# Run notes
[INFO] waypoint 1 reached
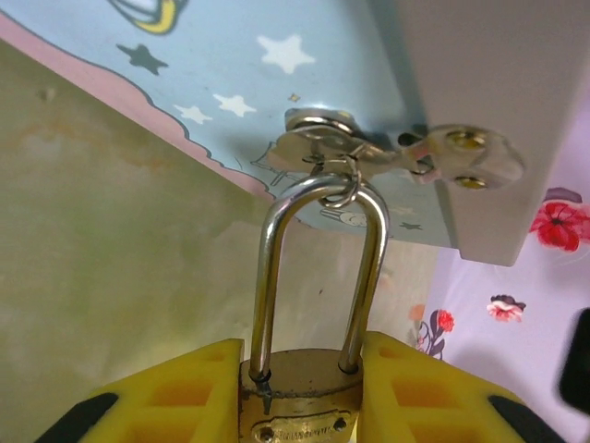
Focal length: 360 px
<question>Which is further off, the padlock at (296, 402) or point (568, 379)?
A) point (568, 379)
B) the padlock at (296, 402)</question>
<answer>A</answer>
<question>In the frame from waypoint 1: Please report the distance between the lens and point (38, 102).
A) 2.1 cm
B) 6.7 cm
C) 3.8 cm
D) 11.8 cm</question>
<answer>B</answer>
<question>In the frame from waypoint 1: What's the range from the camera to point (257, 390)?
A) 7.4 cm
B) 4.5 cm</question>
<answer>A</answer>
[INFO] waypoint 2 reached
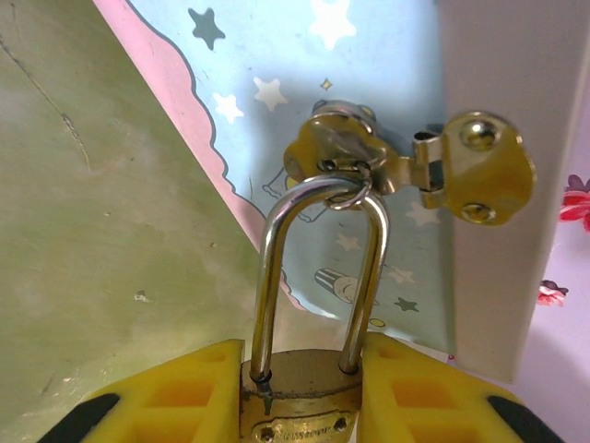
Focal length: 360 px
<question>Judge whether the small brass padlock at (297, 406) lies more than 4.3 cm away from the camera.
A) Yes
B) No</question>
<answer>A</answer>
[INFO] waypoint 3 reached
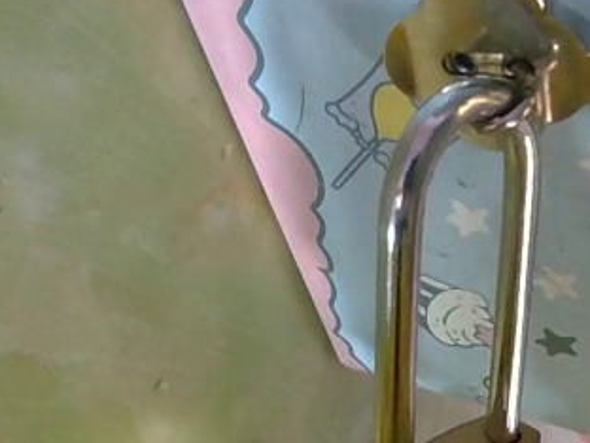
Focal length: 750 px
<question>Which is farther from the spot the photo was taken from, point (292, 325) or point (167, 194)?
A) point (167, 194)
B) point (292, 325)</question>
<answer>B</answer>
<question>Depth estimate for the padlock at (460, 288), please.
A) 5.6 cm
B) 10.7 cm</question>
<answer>B</answer>
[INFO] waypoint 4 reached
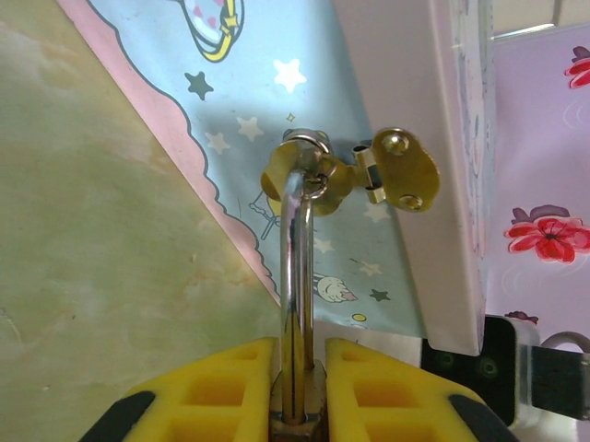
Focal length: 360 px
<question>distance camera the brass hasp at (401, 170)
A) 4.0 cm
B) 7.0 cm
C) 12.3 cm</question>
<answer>B</answer>
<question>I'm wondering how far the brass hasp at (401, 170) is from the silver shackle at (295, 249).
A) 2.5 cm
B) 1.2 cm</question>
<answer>A</answer>
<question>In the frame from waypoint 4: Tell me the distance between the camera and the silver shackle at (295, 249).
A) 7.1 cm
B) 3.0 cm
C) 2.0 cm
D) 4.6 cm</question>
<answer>A</answer>
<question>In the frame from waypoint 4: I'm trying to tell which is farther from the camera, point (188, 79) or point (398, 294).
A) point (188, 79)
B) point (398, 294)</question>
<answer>B</answer>
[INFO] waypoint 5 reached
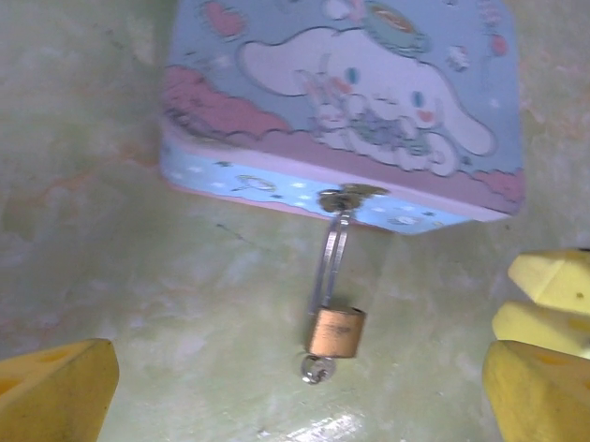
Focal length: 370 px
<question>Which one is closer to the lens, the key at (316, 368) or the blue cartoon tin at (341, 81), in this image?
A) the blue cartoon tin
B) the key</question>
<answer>A</answer>
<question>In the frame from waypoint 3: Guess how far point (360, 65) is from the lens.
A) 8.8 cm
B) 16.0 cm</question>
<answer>A</answer>
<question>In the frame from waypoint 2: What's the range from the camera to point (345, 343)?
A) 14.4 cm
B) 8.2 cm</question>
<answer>B</answer>
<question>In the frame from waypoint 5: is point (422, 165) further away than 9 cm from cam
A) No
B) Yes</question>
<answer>B</answer>
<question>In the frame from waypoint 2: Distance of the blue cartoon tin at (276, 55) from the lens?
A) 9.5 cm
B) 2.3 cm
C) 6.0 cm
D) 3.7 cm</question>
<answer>C</answer>
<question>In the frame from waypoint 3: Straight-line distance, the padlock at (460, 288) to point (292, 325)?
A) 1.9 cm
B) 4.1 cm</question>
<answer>B</answer>
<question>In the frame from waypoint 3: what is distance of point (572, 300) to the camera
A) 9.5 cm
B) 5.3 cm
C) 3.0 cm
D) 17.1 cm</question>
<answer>A</answer>
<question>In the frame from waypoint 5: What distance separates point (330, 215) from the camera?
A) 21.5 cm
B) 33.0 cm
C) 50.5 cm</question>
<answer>A</answer>
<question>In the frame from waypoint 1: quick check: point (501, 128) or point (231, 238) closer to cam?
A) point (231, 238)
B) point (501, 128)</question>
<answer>B</answer>
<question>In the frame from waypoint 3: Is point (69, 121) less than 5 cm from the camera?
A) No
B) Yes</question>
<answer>A</answer>
